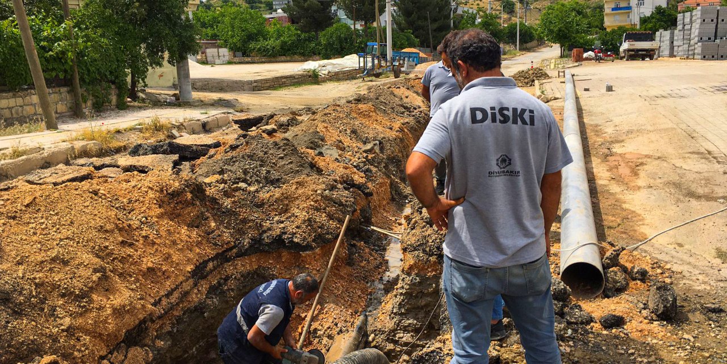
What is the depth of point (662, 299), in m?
3.938
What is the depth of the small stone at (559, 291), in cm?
422.3
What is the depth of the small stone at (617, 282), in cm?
442.2
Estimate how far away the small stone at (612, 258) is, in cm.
462.1
